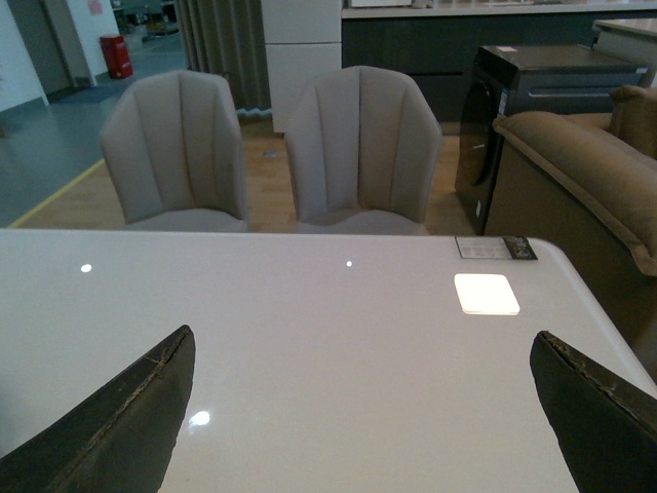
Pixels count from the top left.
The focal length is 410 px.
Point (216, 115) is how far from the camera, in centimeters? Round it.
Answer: Point (216, 115) sits about 117 cm away.
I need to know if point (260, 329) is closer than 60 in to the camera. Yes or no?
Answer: yes
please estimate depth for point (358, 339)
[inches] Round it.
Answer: Point (358, 339) sits about 23 in away.
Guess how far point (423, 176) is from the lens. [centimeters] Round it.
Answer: It's about 115 cm away.
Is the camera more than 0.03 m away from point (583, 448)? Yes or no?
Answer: yes
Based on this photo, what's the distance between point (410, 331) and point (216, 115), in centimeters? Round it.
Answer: Best guess: 88 cm.
